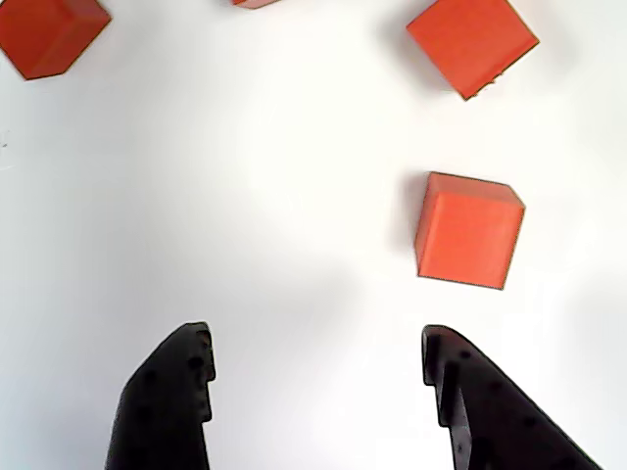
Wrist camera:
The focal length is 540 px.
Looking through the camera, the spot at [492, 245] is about 12.9 centimeters away.
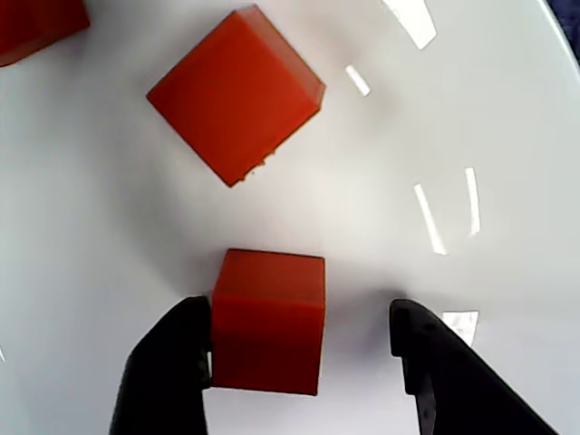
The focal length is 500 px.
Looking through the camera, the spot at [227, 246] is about 10.7 centimeters away.
